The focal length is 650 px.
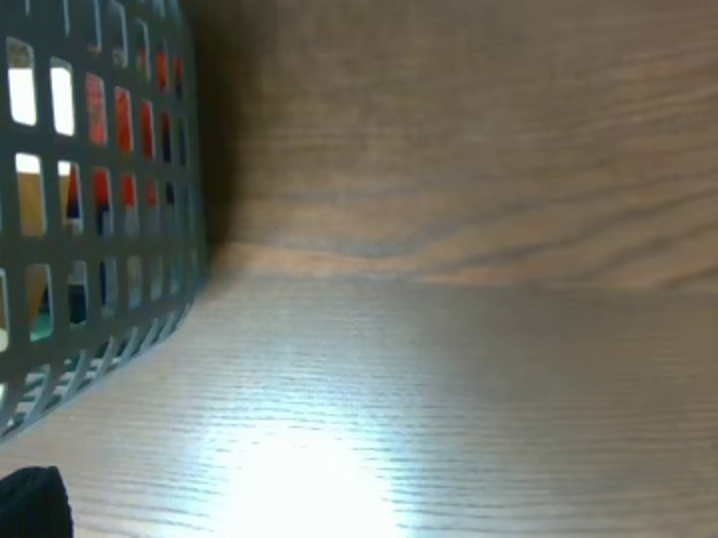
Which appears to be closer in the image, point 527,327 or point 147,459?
point 527,327

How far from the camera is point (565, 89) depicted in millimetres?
361

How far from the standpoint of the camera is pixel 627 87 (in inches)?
13.91

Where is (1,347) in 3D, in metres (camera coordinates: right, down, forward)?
(-0.107, 0.024, 0.204)

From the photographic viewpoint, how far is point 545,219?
367 millimetres

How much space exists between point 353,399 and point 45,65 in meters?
0.25

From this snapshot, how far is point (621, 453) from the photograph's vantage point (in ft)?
1.20

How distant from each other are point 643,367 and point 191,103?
0.30 metres

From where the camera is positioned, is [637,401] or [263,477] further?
[263,477]

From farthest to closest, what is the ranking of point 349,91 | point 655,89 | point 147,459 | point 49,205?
point 147,459 → point 349,91 → point 655,89 → point 49,205

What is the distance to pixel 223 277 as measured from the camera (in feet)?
1.35

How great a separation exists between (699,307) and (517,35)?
0.610 ft

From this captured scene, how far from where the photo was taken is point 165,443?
42.5 centimetres

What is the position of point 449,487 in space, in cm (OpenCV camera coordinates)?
(5.5, 13.2, 38.7)

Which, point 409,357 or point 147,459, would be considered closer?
point 409,357

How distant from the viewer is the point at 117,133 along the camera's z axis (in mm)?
280

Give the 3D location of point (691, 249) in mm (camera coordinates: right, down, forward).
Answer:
(188, -11, 351)

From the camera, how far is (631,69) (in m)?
0.35

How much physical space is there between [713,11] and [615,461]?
26.0 centimetres

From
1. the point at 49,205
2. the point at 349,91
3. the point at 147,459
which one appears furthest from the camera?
the point at 147,459

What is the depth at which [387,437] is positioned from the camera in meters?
0.39

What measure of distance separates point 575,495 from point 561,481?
12 millimetres

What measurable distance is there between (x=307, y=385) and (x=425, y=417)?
0.07 metres
